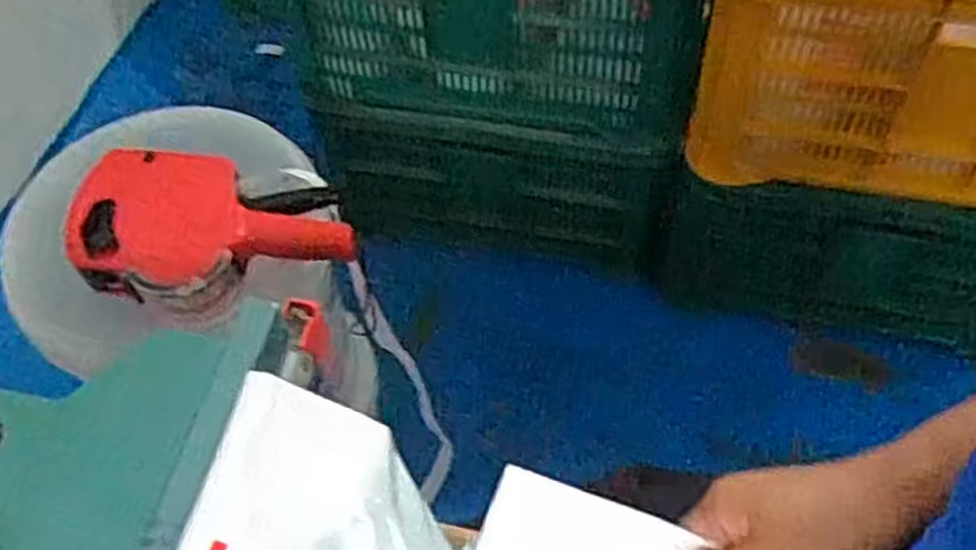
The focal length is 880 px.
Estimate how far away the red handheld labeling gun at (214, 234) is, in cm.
69.6
